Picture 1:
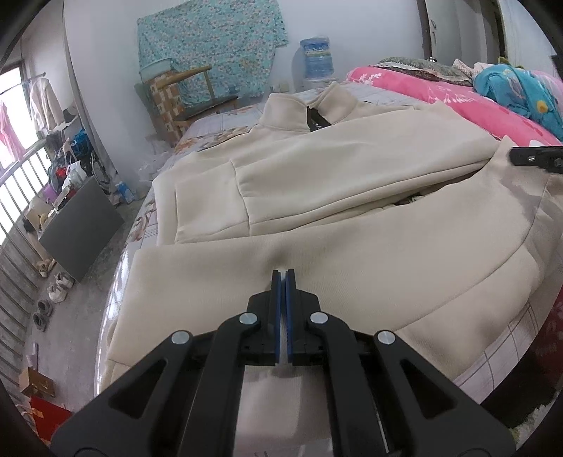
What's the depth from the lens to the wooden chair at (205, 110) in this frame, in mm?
1157 mm.

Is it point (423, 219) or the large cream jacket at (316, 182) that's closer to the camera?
Should be point (423, 219).

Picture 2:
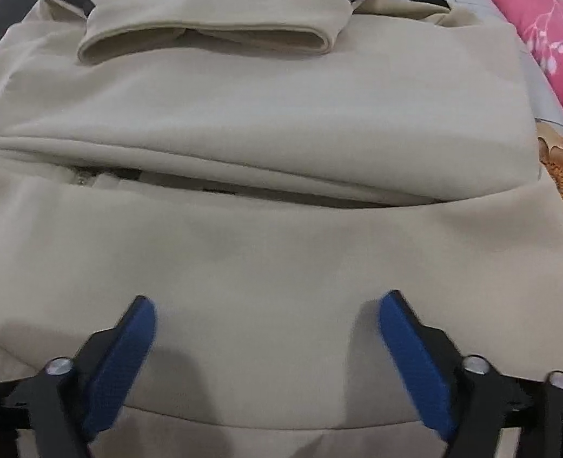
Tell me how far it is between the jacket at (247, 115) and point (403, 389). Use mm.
Roughly 134 mm in a straight line.

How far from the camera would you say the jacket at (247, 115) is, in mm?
I'd say 148 mm.

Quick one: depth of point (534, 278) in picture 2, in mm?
Roughly 123 mm from the viewpoint.

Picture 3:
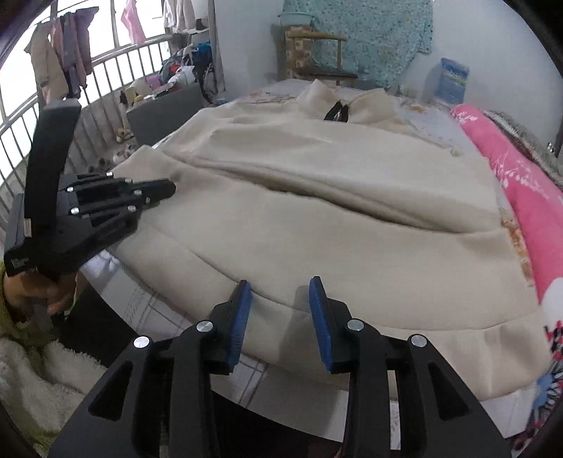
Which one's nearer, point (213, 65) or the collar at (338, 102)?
the collar at (338, 102)

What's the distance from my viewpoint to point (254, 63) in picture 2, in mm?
Looks like 179 mm.

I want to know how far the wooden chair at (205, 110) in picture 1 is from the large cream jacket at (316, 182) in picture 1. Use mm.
approx 1295 mm

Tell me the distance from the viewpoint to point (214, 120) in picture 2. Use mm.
I'd say 146 mm.

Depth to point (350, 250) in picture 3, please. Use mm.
Looks like 143 mm.

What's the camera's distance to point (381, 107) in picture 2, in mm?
Approximately 147 mm.

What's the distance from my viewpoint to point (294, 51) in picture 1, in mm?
Estimated at 1517 mm.

